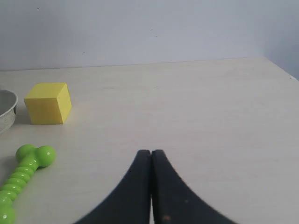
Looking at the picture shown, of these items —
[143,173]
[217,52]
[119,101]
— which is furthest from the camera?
[217,52]

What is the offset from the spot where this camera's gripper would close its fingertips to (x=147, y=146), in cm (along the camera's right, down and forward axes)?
(-0.4, 3.8, 25.9)

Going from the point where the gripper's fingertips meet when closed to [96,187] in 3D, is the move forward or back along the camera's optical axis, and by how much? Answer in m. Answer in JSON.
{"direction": "forward", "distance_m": 0.194}

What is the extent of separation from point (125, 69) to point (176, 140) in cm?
32.1

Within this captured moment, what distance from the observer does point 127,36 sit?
24.89 inches

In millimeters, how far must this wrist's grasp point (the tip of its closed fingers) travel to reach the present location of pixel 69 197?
226

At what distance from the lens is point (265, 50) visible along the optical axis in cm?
69.7

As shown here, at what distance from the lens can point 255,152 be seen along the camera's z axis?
0.362m

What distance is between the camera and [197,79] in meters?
0.584

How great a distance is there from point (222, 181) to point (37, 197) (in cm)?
24.4

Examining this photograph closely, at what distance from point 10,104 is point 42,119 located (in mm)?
69

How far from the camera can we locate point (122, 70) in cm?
63.6

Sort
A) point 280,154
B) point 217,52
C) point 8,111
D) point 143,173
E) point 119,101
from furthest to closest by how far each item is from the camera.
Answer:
point 217,52 → point 119,101 → point 8,111 → point 280,154 → point 143,173

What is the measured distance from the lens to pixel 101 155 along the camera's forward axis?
1.193ft

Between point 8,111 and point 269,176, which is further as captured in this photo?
point 8,111

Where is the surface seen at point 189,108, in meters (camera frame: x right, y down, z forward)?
(0.084, 0.012, 0.474)

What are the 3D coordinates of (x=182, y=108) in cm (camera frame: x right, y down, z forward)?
(6.9, 1.1, 47.6)

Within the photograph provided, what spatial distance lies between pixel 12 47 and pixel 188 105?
0.496 meters

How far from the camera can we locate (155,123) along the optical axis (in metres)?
0.431

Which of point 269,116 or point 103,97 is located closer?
point 269,116

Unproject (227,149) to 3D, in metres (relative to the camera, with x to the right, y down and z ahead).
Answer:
(0.125, 0.074, 0.369)

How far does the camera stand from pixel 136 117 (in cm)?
44.9

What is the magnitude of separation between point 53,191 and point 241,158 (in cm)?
27.2

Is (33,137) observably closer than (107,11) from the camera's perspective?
Yes

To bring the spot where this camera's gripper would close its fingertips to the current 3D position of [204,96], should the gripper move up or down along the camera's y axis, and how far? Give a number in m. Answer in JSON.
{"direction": "up", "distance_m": 0.048}

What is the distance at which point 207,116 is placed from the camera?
1.468 feet

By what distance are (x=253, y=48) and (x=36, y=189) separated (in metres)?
0.658
